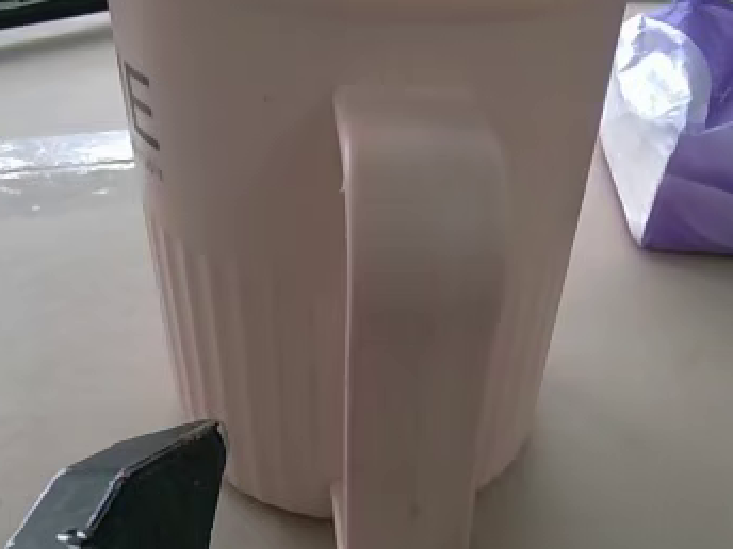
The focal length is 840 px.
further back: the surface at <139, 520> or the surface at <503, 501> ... surface at <503, 501>
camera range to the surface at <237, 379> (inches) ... 5.6
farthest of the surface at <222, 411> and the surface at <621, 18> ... surface at <222, 411>
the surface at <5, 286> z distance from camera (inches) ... 8.8
